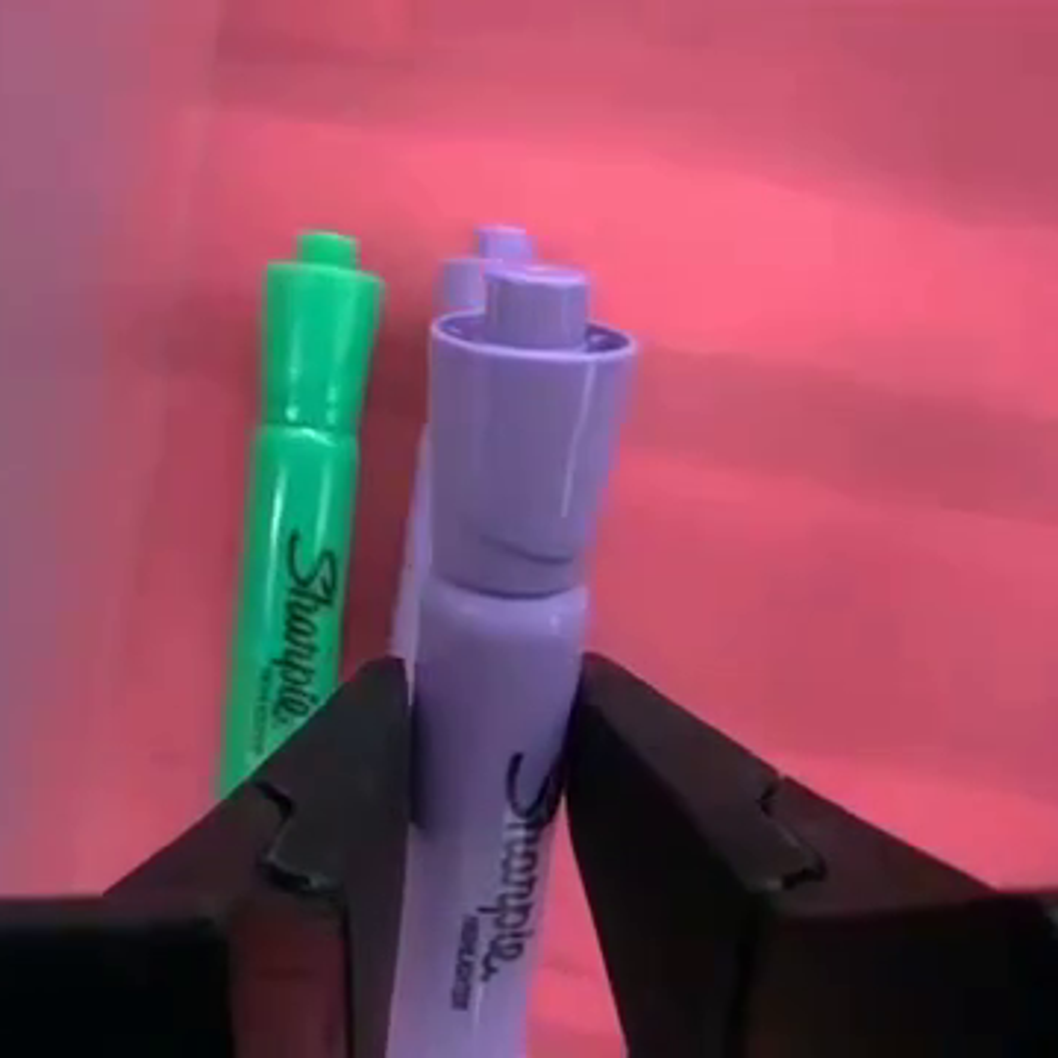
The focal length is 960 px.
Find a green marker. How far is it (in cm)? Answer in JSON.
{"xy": [298, 559], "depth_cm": 14.5}
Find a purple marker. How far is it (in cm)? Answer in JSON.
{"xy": [492, 559], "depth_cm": 8.9}
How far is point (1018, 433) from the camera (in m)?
0.146
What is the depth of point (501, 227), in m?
0.149
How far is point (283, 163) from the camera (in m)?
0.153
